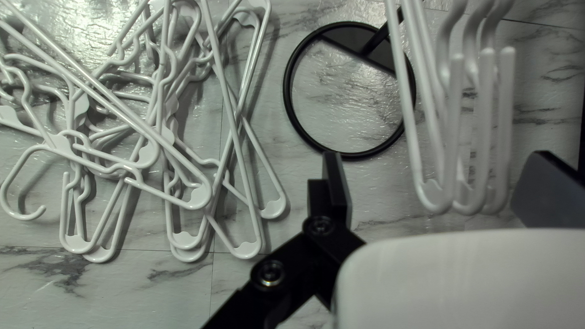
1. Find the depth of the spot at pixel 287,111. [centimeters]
37.5 cm.
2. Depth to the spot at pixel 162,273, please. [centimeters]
36.3 cm.
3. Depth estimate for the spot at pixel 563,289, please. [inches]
2.5 in.
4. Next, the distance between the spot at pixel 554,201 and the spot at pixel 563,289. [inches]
3.1 in.
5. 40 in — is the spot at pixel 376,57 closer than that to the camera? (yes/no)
Yes.
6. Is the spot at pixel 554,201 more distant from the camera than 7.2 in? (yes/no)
No.
